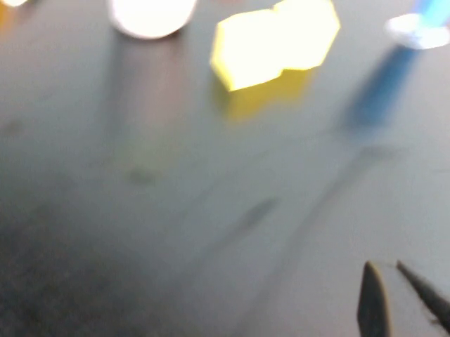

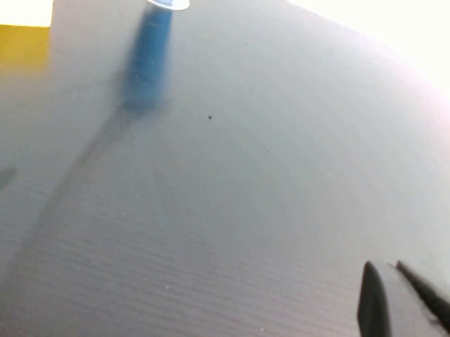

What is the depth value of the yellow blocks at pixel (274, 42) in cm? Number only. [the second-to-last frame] 31.9
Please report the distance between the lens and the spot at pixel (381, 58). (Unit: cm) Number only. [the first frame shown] 37.1
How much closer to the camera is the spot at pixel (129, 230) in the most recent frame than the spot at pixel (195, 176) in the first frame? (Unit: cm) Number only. 6.4
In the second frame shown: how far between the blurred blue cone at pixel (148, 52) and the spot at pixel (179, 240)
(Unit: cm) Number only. 16.1
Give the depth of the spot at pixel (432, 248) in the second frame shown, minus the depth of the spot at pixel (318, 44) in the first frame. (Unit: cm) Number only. -7.4
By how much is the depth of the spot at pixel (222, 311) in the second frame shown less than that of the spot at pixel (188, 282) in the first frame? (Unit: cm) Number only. 3.4
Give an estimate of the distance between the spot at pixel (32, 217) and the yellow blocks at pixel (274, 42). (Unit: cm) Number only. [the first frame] 20.7
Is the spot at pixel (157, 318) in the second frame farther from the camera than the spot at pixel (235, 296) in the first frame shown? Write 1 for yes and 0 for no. 0
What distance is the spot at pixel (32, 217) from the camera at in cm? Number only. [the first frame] 22.0
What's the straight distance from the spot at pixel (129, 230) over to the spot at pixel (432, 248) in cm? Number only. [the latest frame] 18.9
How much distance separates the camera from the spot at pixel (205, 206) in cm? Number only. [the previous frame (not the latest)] 24.4
